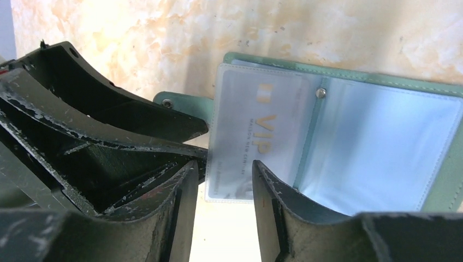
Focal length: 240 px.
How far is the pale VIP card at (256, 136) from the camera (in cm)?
15.4
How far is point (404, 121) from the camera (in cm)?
12.7
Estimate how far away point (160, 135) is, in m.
0.195
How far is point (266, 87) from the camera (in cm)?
14.8
